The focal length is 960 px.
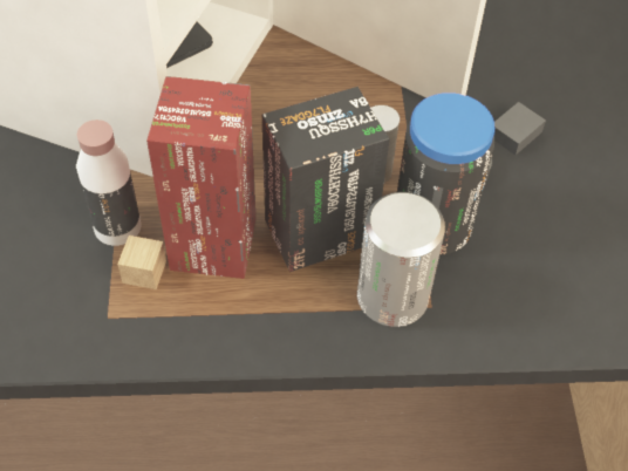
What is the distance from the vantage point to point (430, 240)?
784 mm

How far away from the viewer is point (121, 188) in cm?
85.9

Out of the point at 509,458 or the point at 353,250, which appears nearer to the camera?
the point at 353,250

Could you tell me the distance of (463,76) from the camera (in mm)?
982

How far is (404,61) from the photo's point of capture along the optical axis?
3.331 feet

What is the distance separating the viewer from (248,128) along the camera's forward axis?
812 mm

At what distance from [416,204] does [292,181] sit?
4.17 inches

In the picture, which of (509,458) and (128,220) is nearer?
(128,220)

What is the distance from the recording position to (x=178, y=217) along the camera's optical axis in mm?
833

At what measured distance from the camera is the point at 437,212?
31.50 inches

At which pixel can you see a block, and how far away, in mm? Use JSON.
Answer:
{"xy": [518, 128], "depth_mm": 995}

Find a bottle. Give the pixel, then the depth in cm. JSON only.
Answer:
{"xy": [107, 184], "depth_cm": 84.6}

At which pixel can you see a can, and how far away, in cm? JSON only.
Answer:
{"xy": [400, 258], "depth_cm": 78.1}

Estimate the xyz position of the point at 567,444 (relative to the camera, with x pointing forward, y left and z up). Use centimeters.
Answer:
(179.3, -47.1, -38.9)

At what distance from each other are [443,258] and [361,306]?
0.331 ft

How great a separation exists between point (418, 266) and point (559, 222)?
0.224 meters

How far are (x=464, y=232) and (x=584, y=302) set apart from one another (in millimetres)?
129

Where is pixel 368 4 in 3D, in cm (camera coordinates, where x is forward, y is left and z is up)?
(98.5, -5.6, 23.8)

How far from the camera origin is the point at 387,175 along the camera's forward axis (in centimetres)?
96.3
